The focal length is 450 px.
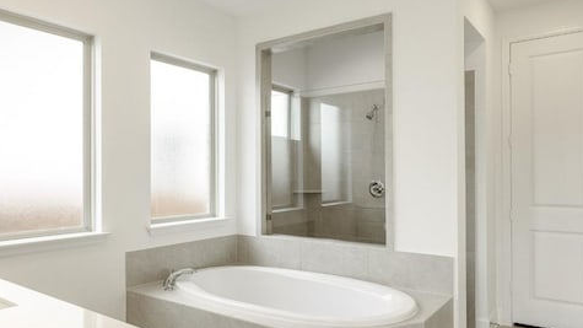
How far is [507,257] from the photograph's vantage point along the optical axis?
11.5ft

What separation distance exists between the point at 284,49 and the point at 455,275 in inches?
81.7

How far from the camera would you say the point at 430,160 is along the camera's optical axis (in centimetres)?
269

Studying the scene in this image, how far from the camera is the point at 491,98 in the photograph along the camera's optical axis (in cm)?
352

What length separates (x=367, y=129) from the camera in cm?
336

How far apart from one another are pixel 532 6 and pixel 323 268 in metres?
2.53

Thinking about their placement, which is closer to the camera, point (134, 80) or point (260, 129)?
point (134, 80)

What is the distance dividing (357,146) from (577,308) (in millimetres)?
1994

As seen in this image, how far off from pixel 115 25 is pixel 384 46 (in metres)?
1.68

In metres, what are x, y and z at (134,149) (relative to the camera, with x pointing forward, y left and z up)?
(2.83, 0.99, 0.09)

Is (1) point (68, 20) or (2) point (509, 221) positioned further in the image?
(2) point (509, 221)

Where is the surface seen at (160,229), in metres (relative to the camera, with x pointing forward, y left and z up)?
(2.98, 0.88, -0.44)

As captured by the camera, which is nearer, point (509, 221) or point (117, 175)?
point (117, 175)

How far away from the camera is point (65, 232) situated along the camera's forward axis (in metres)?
2.53

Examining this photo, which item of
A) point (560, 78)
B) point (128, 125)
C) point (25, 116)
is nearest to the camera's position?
point (25, 116)

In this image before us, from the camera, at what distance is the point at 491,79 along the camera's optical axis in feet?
11.5

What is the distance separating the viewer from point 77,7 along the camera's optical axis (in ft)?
8.37

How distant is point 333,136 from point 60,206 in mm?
2040

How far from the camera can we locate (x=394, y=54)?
2853 millimetres

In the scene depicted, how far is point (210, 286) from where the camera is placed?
10.2 feet

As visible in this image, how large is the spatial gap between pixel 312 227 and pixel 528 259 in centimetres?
169

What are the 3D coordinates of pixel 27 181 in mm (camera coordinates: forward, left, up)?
(2356, 1392, -92)

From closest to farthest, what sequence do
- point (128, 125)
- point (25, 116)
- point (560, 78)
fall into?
point (25, 116)
point (128, 125)
point (560, 78)
